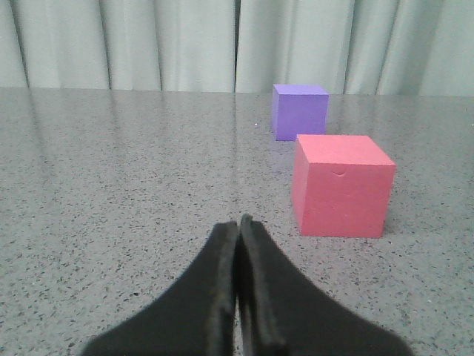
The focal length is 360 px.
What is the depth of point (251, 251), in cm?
9.7
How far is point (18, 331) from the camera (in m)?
0.188
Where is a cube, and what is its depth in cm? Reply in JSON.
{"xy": [343, 173], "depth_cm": 25.0}
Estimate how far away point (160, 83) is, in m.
0.703
